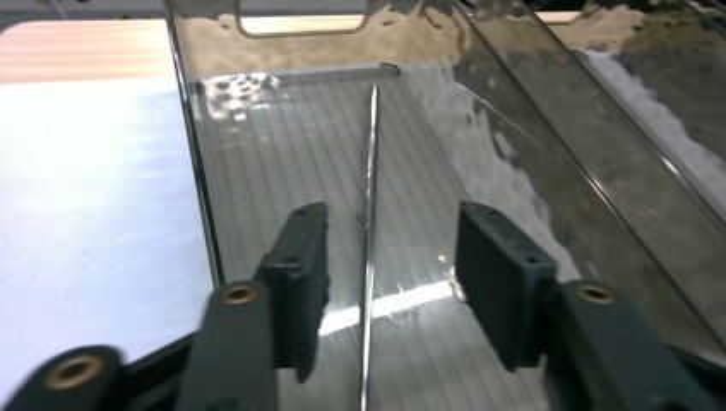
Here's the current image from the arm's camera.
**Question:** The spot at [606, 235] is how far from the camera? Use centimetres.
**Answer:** About 15.3 cm.

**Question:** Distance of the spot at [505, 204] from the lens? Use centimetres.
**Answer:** About 20.7 cm.

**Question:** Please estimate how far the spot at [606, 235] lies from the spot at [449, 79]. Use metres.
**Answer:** About 0.129 m.

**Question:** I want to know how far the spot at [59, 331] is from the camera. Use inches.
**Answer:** About 6.1 in.

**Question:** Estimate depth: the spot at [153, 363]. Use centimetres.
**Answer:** About 6.2 cm.

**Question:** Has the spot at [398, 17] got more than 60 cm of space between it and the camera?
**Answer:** No.

